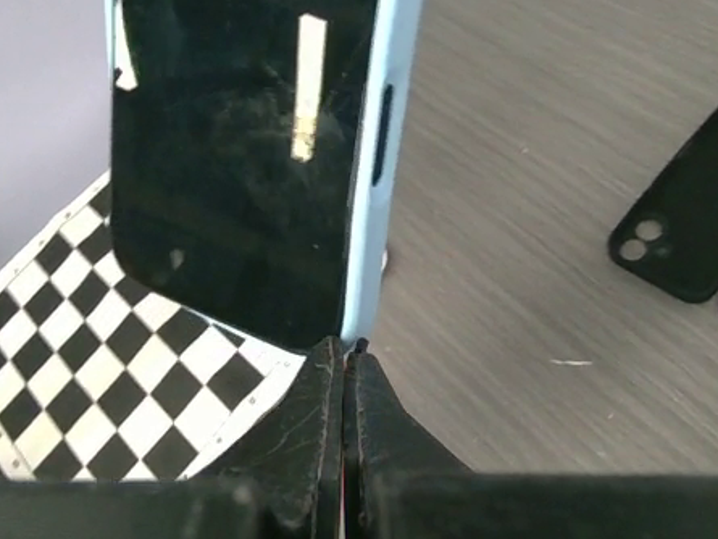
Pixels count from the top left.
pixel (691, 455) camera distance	40.3 cm.
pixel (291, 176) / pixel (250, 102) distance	1.7 cm.
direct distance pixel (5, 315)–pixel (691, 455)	58.9 cm.
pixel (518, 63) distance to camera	58.4 cm.
